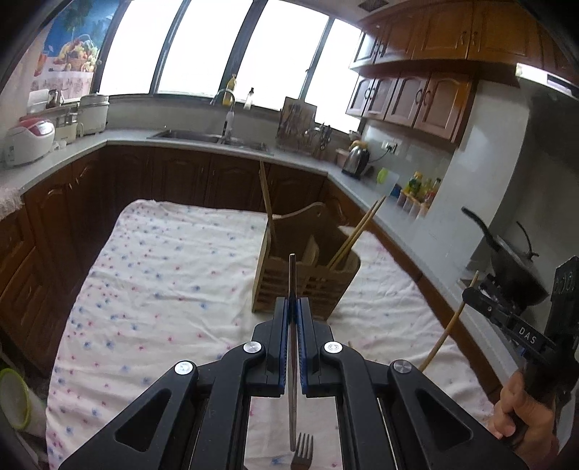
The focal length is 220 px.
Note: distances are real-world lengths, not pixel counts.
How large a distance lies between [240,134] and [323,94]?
0.83 metres

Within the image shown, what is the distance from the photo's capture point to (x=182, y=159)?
106.4cm

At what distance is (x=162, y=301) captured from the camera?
303mm

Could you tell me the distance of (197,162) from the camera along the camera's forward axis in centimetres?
109.9

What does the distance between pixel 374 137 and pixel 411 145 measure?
0.50 m

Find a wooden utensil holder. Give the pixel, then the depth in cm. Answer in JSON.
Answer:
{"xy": [282, 289], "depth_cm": 33.3}

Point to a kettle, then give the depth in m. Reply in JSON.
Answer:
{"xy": [356, 159], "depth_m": 1.360}

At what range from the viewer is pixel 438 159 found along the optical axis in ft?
3.59

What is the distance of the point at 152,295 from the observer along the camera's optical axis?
0.30 m

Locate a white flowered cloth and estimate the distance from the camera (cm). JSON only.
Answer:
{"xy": [163, 275], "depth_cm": 34.7}

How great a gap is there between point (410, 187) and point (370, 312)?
108.5cm

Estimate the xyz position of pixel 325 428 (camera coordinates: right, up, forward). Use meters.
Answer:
(0.041, -0.234, 0.215)

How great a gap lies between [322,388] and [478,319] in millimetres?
629

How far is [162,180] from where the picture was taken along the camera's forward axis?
3.591ft

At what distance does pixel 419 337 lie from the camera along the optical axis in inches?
15.77

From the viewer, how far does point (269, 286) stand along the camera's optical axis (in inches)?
12.86

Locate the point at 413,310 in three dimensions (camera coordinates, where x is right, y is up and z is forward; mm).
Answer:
(294, -154, 474)

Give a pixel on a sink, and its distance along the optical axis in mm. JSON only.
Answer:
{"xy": [203, 136], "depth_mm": 1374}

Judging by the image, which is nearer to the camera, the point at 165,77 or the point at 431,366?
the point at 431,366

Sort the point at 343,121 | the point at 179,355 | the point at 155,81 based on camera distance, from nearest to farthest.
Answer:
the point at 179,355 → the point at 155,81 → the point at 343,121

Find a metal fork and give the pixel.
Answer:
(292,362)

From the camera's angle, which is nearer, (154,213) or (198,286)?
(198,286)

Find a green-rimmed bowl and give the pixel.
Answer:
[13,398]
